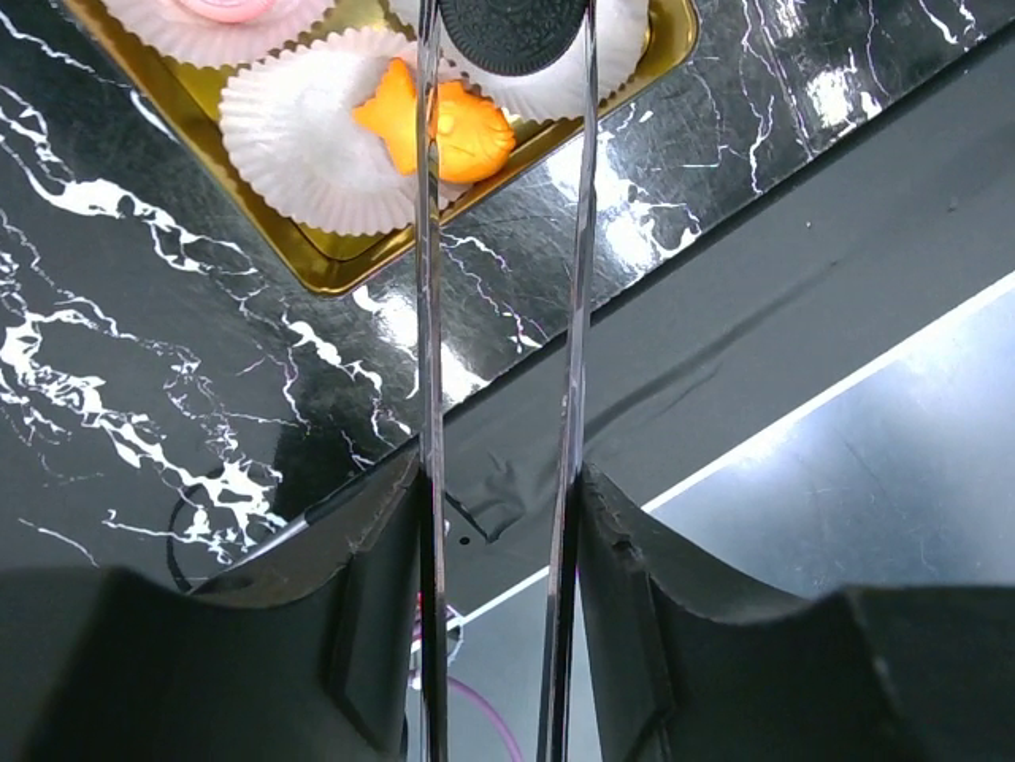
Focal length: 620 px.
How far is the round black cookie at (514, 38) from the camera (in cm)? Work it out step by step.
Physical size ≈ 2.9 cm
Endpoints: (451, 38), (574, 38)
Apparent size = 574 − 451 = 123 px
Distance from the camera = focal length × physical size ÷ apparent size = 620 × 2.9 ÷ 123 = 14.6 cm
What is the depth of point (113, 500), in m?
0.321
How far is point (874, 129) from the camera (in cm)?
29.3
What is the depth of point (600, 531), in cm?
10.8
